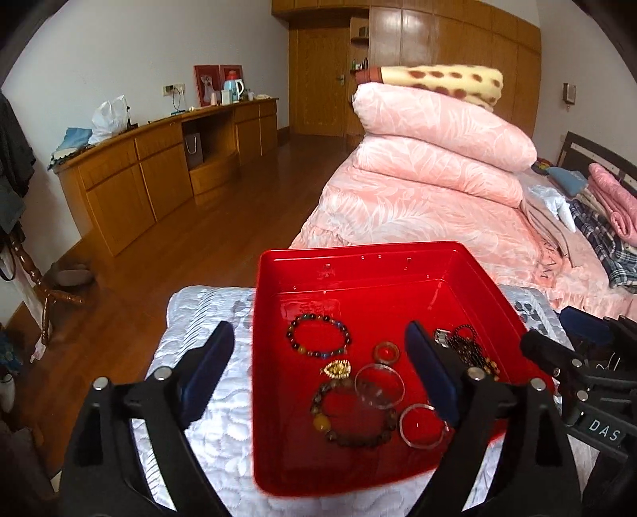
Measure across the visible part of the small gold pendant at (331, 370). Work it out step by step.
Actual size ≈ 2.8 cm
Edge pixels: (321, 372), (351, 367)
Size in pixels = √((351 - 321)² + (372 - 367)²) = 30 px
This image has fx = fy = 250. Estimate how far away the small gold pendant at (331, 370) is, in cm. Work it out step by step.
Depth = focal length · actual size / size in pixels = 250 · 2.8 / 30 = 23.3 cm
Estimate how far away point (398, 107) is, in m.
0.604
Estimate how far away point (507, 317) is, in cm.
19.4
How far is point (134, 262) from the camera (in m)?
1.037
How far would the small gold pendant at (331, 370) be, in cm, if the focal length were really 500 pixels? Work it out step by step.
Depth = focal length · actual size / size in pixels = 500 · 2.8 / 30 = 46.7 cm
